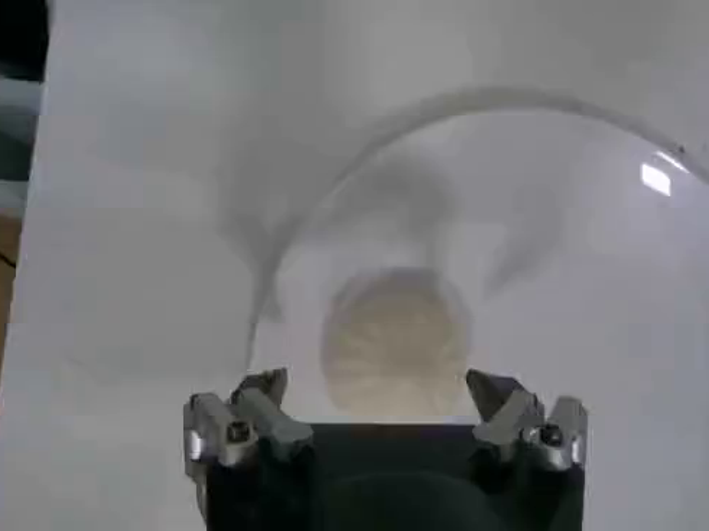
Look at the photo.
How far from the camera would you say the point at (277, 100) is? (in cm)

The point at (277, 100) sits about 29.3 centimetres away.

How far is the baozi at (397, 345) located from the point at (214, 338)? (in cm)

It's about 10.9 centimetres.

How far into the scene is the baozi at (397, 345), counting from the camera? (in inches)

It's about 11.1 inches away.

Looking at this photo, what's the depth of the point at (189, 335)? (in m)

The point at (189, 335) sits about 0.282 metres away.

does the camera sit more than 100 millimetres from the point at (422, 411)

yes

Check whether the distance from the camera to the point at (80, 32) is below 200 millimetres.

no

